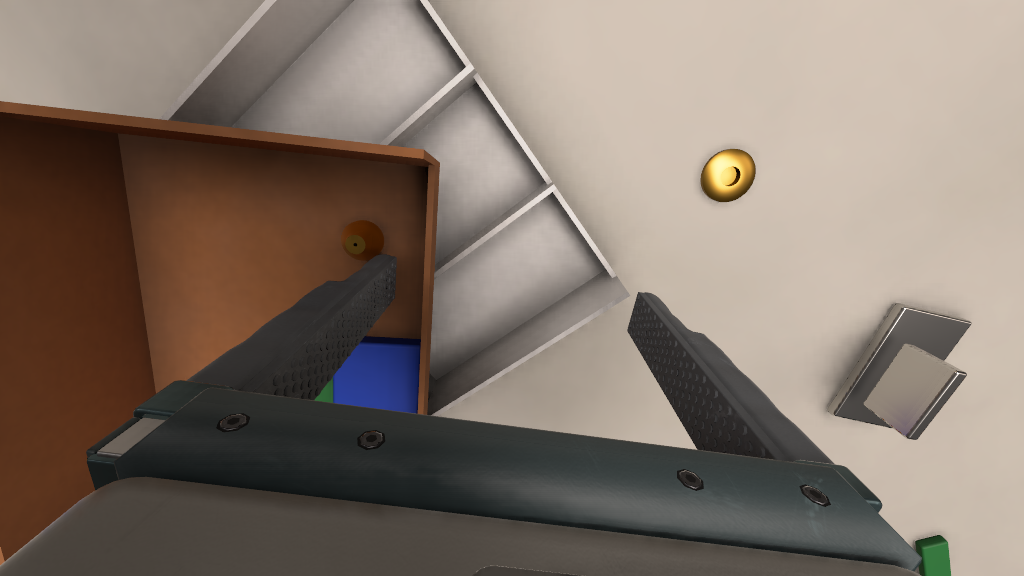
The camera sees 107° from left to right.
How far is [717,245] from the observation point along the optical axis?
0.845 feet

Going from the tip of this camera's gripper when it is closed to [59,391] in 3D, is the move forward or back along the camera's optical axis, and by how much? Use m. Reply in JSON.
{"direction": "back", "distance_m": 0.038}

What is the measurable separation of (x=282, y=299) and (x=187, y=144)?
3.53 inches

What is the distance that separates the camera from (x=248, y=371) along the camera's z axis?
0.096 meters

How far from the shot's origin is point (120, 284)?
19.7cm

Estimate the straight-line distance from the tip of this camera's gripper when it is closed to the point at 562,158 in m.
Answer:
0.095

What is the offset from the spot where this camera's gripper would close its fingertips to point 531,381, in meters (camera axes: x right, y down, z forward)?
(0.013, 0.069, 0.092)

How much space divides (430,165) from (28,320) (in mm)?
175

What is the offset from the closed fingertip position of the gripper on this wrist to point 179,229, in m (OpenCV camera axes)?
(-0.179, -0.035, -0.004)

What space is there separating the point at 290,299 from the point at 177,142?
94 millimetres

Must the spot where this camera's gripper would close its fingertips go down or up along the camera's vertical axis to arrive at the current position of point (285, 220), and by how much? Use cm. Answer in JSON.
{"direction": "up", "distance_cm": 4.0}

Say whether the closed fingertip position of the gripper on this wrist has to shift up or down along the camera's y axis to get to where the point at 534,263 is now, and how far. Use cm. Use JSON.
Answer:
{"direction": "up", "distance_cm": 2.0}

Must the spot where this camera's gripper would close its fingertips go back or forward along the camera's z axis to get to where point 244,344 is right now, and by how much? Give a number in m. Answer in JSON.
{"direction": "back", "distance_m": 0.101}

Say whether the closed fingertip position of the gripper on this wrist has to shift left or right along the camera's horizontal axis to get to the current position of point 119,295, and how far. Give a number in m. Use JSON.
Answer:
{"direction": "left", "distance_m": 0.204}

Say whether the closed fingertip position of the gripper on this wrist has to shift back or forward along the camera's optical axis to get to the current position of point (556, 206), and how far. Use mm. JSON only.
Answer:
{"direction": "forward", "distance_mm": 40}

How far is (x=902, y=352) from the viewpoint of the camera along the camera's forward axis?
256 mm

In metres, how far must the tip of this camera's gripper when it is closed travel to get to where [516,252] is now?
0.059

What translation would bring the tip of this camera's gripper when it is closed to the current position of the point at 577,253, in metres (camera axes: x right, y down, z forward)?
(0.042, -0.027, 0.051)

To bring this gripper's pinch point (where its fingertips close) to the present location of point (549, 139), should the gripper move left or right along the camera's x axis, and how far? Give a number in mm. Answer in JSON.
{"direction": "right", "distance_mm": 21}

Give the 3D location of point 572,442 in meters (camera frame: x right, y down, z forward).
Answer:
(0.012, 0.030, 0.075)
